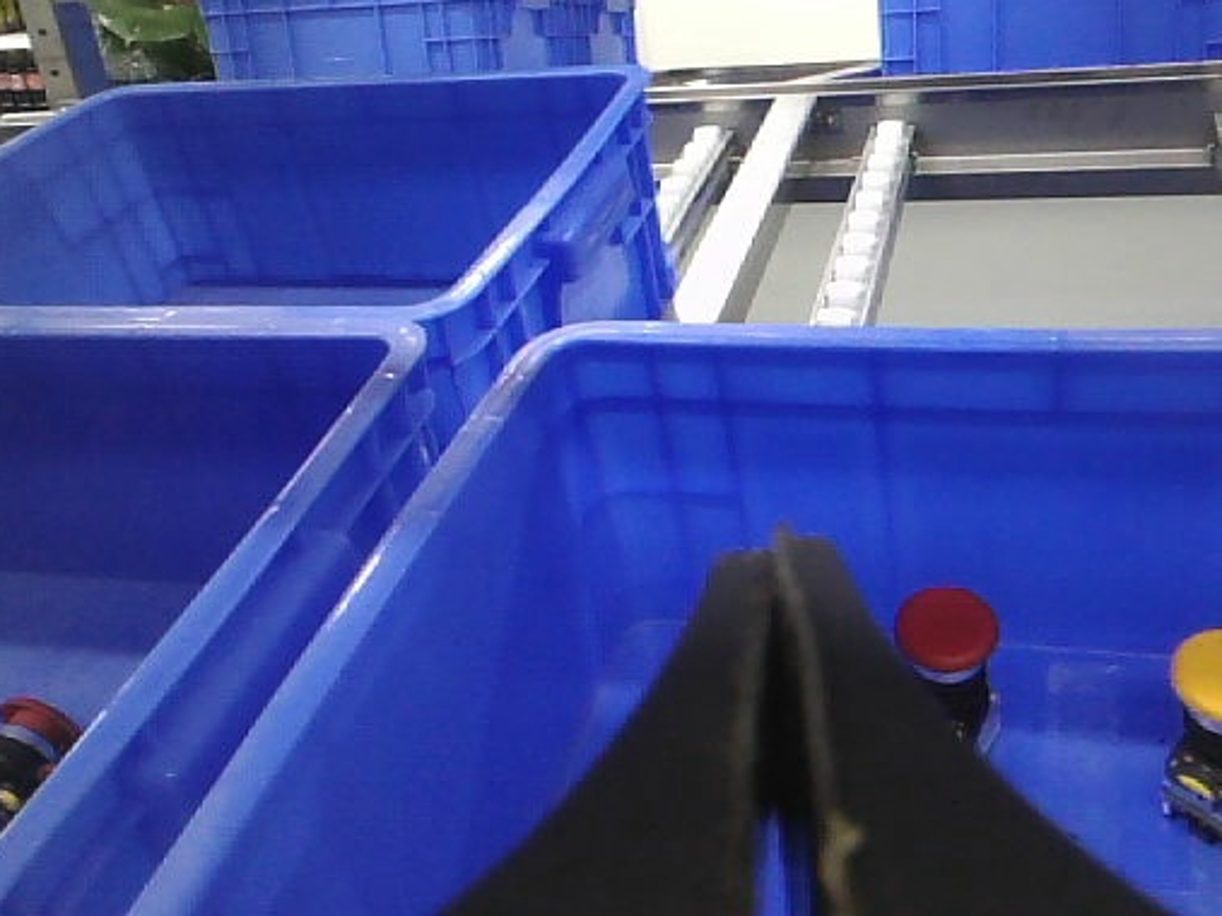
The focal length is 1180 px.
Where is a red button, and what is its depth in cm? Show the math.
Location: (948, 627)
Endpoints: (947, 586), (947, 671)
Size in the image = 671 − 586 = 85 px
Physical size ≈ 3.3 cm
Depth = focal length × physical size ÷ size in the image = 1180 × 3.3 ÷ 85 = 45.8 cm
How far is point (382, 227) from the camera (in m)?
0.885
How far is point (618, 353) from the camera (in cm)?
48.8
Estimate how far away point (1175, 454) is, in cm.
45.7
